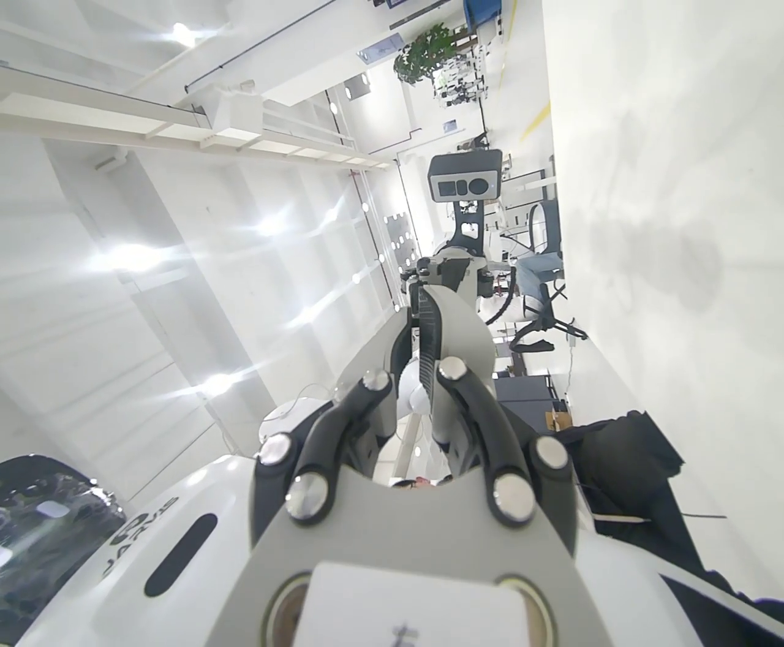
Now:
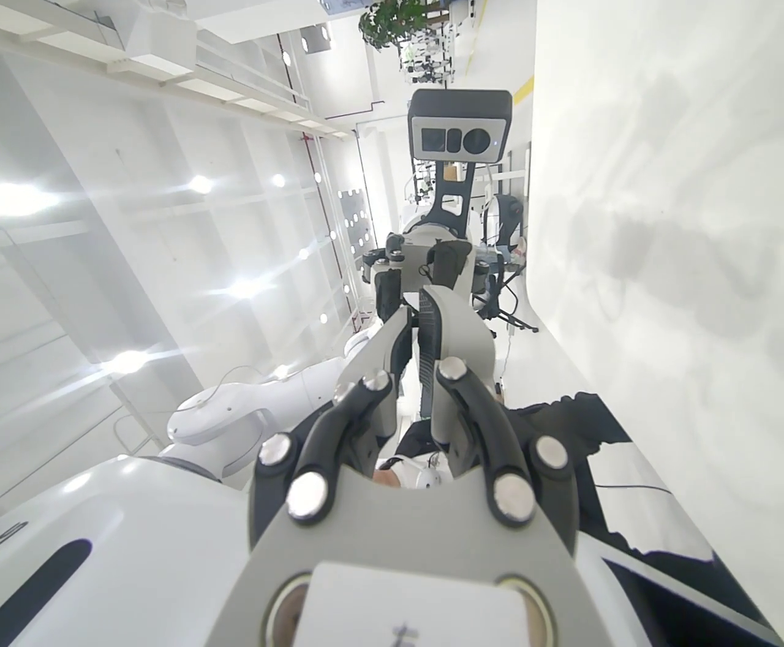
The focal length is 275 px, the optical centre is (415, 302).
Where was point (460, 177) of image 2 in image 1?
[473, 210]
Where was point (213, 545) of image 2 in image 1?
hidden
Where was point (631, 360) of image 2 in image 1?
[652, 355]
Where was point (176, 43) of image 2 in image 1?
[247, 114]
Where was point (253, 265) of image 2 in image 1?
[313, 292]
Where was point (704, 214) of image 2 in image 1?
[682, 219]
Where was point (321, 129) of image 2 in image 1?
[366, 164]
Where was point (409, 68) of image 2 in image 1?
[443, 94]
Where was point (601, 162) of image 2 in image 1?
[605, 175]
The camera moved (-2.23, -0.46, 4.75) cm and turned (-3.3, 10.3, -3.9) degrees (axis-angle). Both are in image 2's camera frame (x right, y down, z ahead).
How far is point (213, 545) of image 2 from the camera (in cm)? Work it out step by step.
In image 1: hidden, so can't triangulate
Depth ≈ 26.9 cm
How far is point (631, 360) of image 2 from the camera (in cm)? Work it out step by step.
In image 1: (652, 355)
Lens distortion: small
With the camera's turn undone = (652, 355) rotated by (3.3, -10.3, 3.9) degrees = (572, 346)
Shift in x = 572 − 631 = -59 px
Pixels from centre = 572 − 415 = 157 px
Depth = (focal length × move right − pixels from centre × move ahead) ÷ shift = (275 × (-2.23) − 157 × 4.75) ÷ (-59) = (-613.25 − 745.75) ÷ (-59) = -1359 ÷ (-59) = 23.0 cm
